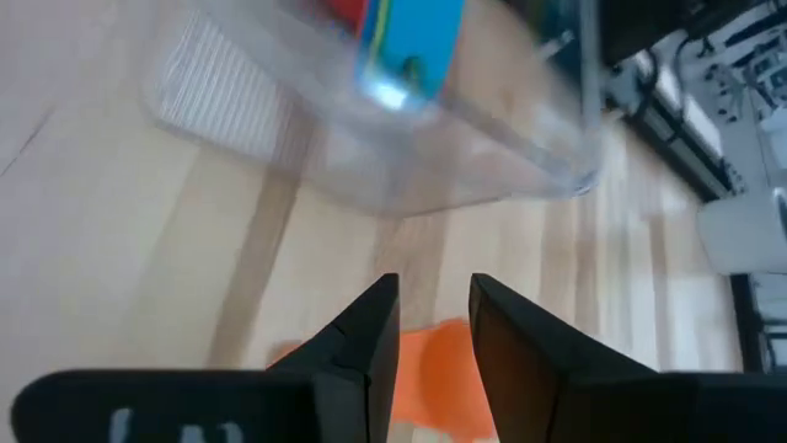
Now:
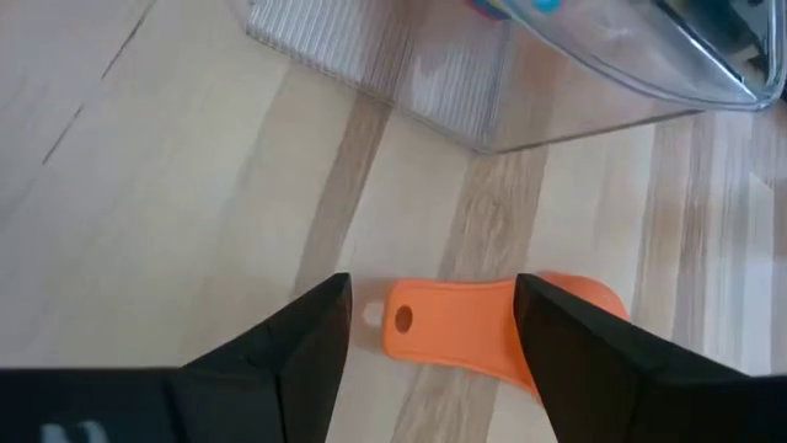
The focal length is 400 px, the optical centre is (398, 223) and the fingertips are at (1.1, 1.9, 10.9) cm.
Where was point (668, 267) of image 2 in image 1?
[566, 288]
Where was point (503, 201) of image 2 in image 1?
[412, 255]
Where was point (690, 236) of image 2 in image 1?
[582, 264]
